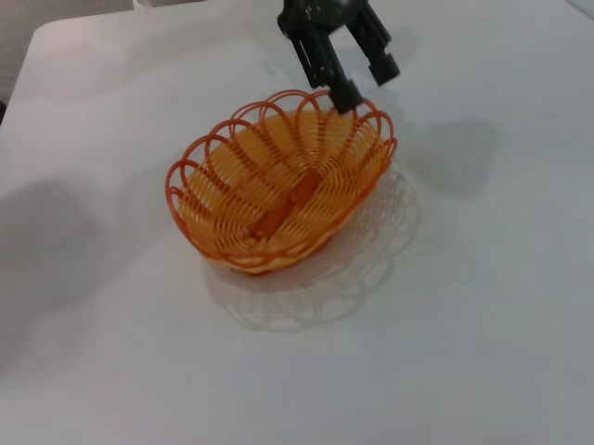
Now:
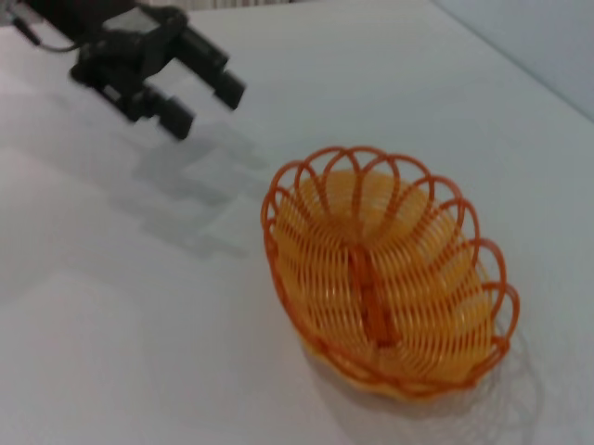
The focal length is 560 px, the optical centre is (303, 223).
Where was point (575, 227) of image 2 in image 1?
out of view
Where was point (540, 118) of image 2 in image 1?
out of view
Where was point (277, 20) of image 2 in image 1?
out of view
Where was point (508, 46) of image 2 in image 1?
out of view
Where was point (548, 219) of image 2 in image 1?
out of view
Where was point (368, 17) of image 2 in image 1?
out of view
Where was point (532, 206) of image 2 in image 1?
out of view
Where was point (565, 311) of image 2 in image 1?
out of view
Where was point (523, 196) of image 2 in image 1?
out of view
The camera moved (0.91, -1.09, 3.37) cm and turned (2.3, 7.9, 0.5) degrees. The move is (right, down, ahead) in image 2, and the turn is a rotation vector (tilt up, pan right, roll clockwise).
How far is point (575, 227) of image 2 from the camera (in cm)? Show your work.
Same point in image 1: out of view, so can't triangulate
Estimated depth ≈ 38.8 cm
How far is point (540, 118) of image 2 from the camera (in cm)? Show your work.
Same point in image 1: out of view, so can't triangulate
Estimated depth ≈ 49.9 cm
